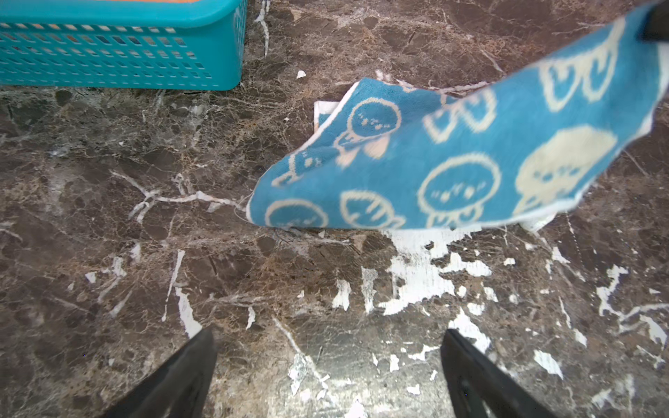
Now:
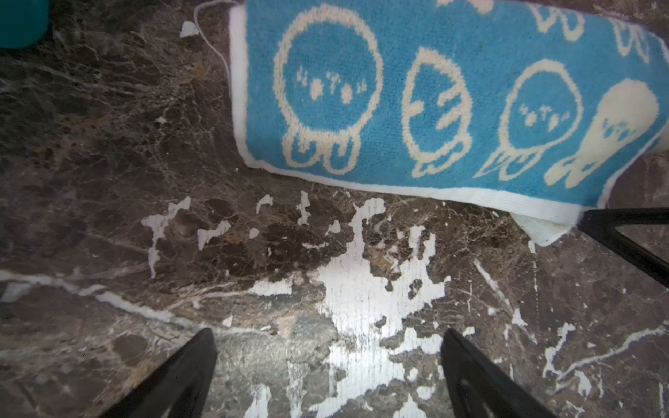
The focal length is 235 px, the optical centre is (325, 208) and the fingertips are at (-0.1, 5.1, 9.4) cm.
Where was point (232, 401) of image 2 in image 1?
[325, 289]
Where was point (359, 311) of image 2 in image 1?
[412, 236]
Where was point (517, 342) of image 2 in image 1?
[562, 277]
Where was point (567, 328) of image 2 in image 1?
[617, 270]
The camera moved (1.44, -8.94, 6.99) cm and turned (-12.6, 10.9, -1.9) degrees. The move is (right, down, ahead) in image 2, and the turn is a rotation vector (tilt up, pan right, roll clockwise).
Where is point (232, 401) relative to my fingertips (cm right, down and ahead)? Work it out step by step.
In image 1: (325, 289)
Lens distortion: small
Without the rotation = (325, 289) rotated by (12.6, -10.9, 1.9) degrees = (279, 234)
Disparity in y = 234 − 401 = -167 px
Pixels from centre = 234 − 208 = 26 px
Depth = (focal length × move down − pixels from centre × move ahead) / disparity = (235 × (-8.94) − 26 × 6.99) / (-167) = (-2100.9 − 181.74) / (-167) = -2282.64 / (-167) = 13.7 cm
Right of the camera ≈ -5.4 cm
Down from the camera ≈ 10.5 cm
Offset = (right, down, depth) − fingertips = (-5.4, 10.5, 13.7) − (-0.1, 5.1, 9.4) = (-5.3, 5.4, 4.3) cm
Is that point where the fingertips would close? no
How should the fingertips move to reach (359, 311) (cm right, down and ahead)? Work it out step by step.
In image 1: (412, 236)
Lens distortion: small
Without the rotation = (412, 236) rotated by (12.6, -10.9, 1.9) degrees = (364, 186)
Disparity in y = 186 − 311 = -125 px
Pixels from centre = 186 − 208 = -22 px
Depth = (focal length × move down − pixels from centre × move ahead) / disparity = (235 × (-8.94) − (-22) × 6.99) / (-125) = (-2100.9 − (-153.78)) / (-125) = -1947.12 / (-125) = 15.6 cm
Right of the camera ≈ 2.3 cm
Down from the camera ≈ 6.4 cm
Offset = (right, down, depth) − fingertips = (2.3, 6.4, 15.6) − (-0.1, 5.1, 9.4) = (2.4, 1.3, 6.2) cm
Is that point where the fingertips would close? no
